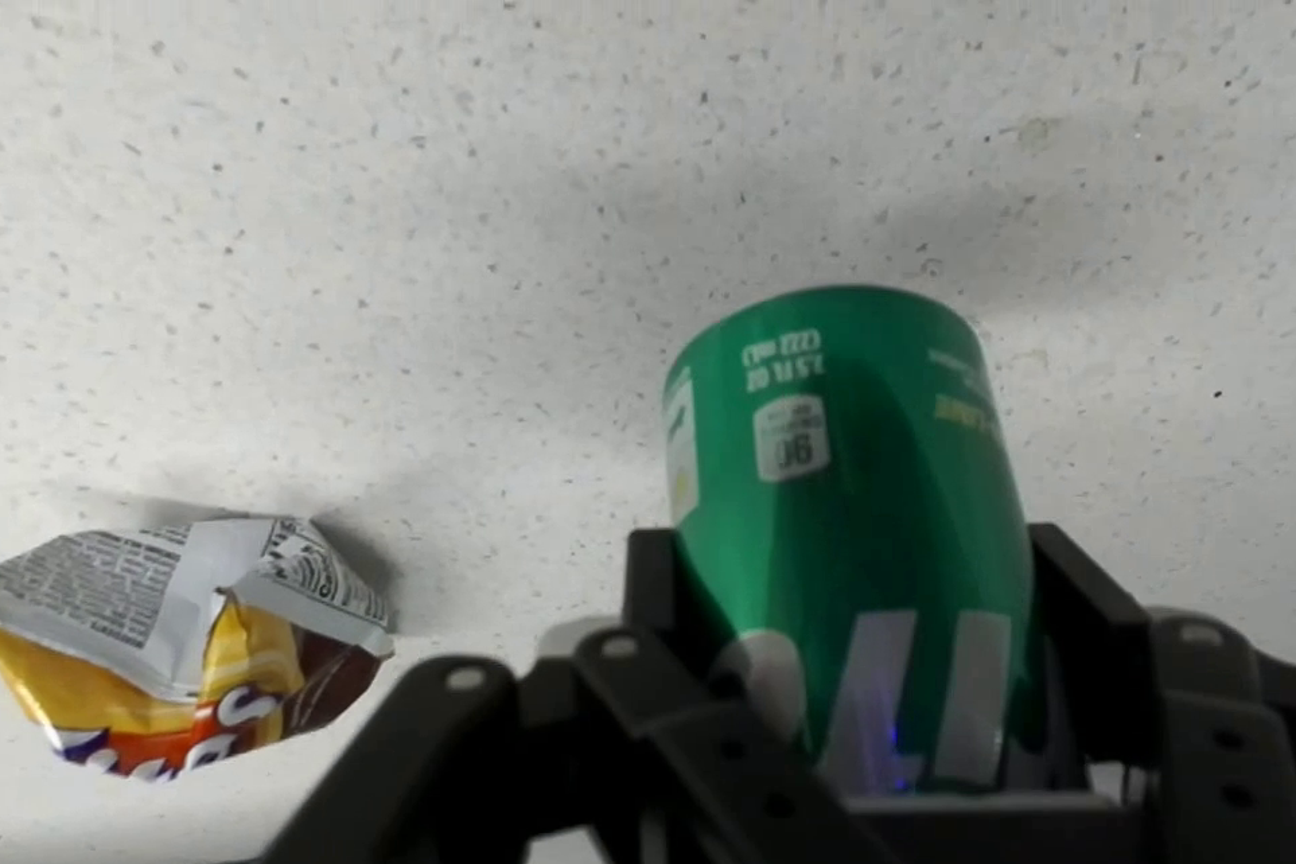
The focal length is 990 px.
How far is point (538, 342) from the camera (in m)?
0.267
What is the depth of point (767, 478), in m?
0.139
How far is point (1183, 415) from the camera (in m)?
0.318
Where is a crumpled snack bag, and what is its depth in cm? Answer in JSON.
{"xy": [146, 611], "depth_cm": 27.6}
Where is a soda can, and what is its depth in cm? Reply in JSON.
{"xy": [851, 444], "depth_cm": 13.7}
